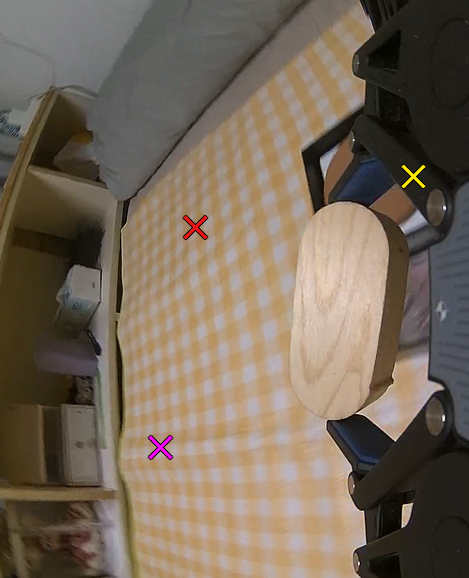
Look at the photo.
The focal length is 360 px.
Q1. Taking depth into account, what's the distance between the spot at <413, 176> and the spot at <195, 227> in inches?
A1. Just about 19.6 inches.

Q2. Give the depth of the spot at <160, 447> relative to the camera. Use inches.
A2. It's 19.0 inches away.

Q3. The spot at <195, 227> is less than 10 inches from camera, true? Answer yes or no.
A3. No.

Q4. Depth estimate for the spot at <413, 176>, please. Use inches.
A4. Depth: 2.6 inches.

